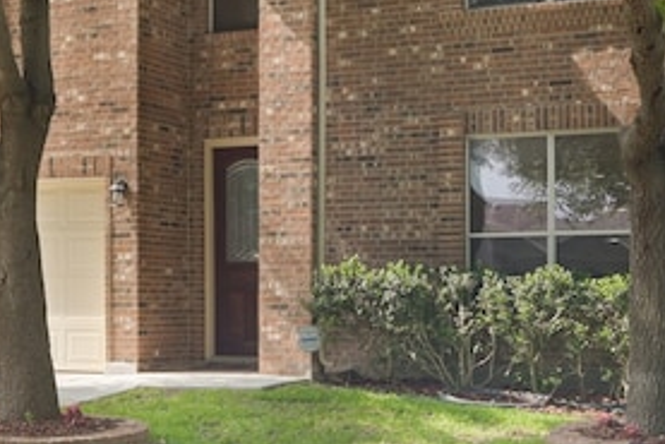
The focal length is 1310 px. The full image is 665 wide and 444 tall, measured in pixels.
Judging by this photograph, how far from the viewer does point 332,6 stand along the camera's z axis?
14713 mm

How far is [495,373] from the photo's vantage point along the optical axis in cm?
1374

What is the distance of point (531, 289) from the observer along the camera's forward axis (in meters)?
13.0

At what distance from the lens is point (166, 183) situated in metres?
15.3

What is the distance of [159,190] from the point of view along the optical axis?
1514cm

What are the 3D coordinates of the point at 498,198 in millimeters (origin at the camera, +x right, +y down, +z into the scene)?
(1734, -257, 14253)

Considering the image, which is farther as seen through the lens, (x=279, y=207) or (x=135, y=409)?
(x=279, y=207)

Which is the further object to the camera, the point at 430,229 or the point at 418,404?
the point at 430,229

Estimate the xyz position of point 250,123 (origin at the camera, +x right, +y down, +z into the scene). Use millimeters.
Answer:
(-960, -1158, 15459)

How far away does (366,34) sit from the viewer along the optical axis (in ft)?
48.0

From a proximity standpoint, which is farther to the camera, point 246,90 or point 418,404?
point 246,90

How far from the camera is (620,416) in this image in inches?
442

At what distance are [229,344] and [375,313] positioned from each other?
2847 mm

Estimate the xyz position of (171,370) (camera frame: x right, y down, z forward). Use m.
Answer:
(-1.83, 1.70, 14.94)

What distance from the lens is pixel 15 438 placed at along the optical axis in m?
9.08

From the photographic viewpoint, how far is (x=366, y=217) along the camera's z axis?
572 inches

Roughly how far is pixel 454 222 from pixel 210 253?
3.18 metres

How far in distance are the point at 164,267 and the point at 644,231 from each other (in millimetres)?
6713

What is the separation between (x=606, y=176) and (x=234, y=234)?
4.46 meters

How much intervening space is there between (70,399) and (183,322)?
10.5ft

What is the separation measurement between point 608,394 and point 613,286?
1178 mm
